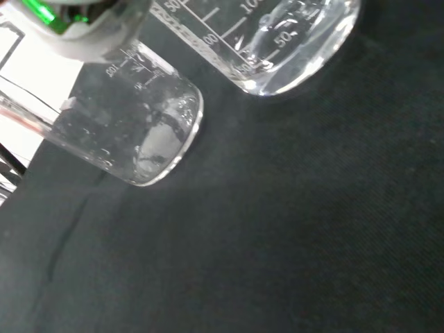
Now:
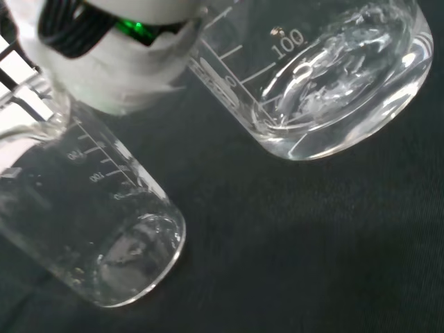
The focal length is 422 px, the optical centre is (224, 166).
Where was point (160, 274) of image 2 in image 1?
[183, 146]
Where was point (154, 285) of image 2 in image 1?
[180, 157]
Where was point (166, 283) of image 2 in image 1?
[189, 154]
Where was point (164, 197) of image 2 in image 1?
[173, 76]
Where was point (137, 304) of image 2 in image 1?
[167, 177]
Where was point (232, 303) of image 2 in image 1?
[242, 153]
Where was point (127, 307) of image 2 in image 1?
[160, 181]
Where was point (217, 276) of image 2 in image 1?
[229, 135]
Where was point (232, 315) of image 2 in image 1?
[241, 162]
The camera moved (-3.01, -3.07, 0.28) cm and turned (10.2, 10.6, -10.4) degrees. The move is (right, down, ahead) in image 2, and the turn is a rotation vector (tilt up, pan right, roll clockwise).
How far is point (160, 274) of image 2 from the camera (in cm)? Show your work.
In image 1: (183, 146)
Lens distortion: small
Without the rotation = (183, 146) rotated by (-10.2, -10.6, 10.4) degrees = (99, 207)
Parallax in y = 207 - 274 = -67 px
Pixels from centre = 207 - 166 = 41 px
Depth = (focal length × move down - pixels from centre × move ahead) / parallax = (422 × (-3.07) - 41 × 0.28) / (-67) = (-1295.54 - 11.48) / (-67) = -1307.02 / (-67) = 19.5 cm
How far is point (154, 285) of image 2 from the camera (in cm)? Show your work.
In image 1: (180, 157)
Lens distortion: small
Without the rotation = (180, 157) rotated by (-10.2, -10.6, 10.4) degrees = (93, 218)
Parallax in y = 218 - 285 = -67 px
Pixels from centre = 218 - 166 = 52 px
Depth = (focal length × move down - pixels from centre × move ahead) / parallax = (422 × (-3.07) - 52 × 0.28) / (-67) = (-1295.54 - 14.56) / (-67) = -1310.1 / (-67) = 19.6 cm
